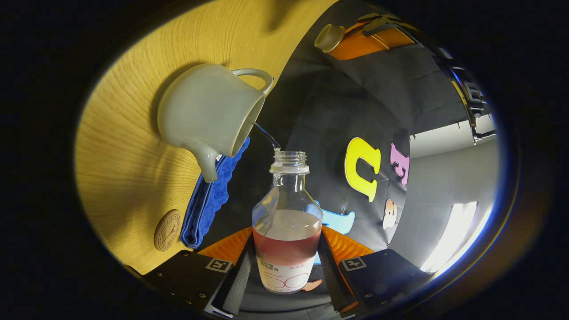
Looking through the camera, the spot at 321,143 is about 23 in away.
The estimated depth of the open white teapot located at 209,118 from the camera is 3 in.
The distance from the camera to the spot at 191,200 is 9 in.
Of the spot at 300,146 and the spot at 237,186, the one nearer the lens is the spot at 237,186.
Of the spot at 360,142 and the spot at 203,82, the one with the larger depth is the spot at 360,142.
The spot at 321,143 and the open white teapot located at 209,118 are 22 in apart.
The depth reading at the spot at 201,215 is 10 in.
